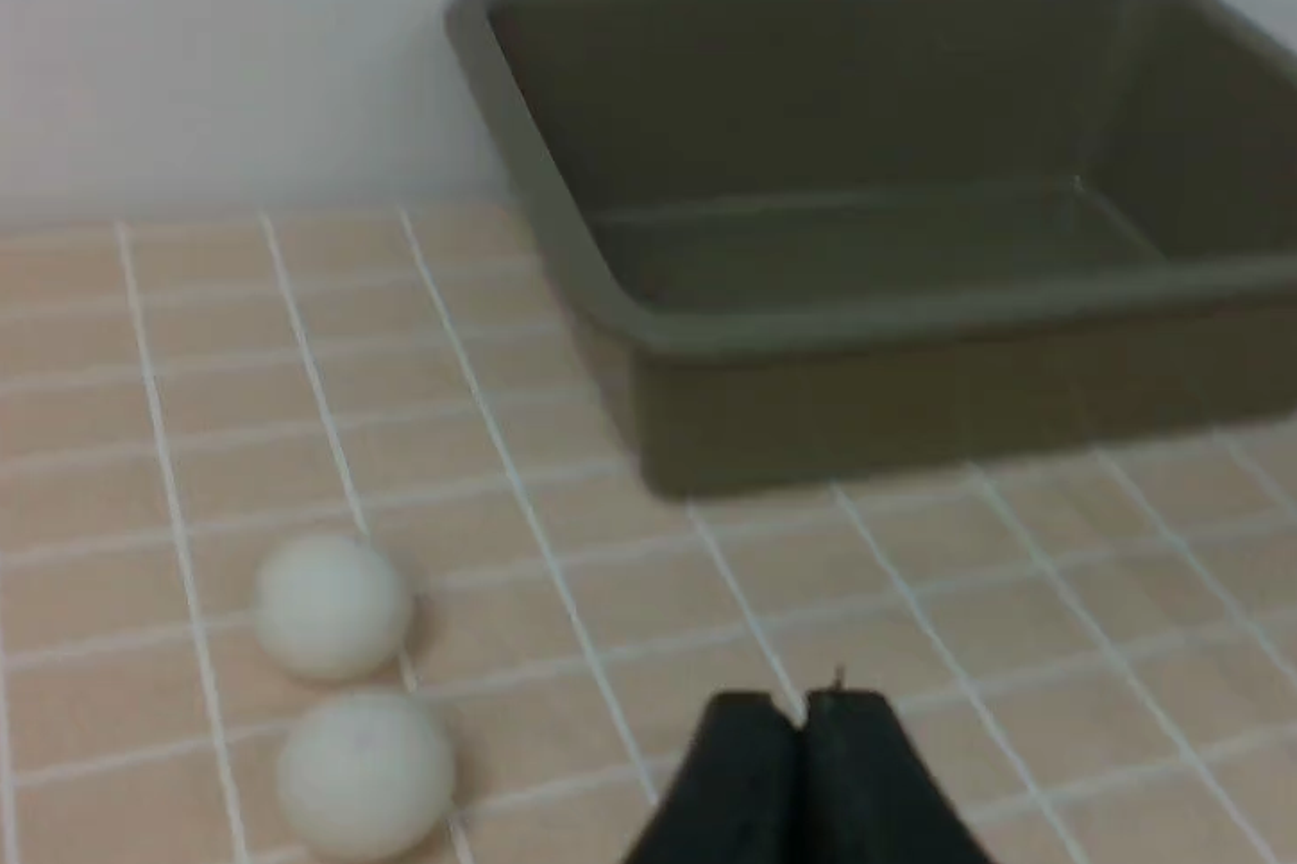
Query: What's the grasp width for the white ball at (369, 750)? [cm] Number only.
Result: 3.8
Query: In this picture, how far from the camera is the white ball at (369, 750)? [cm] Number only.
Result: 35.4
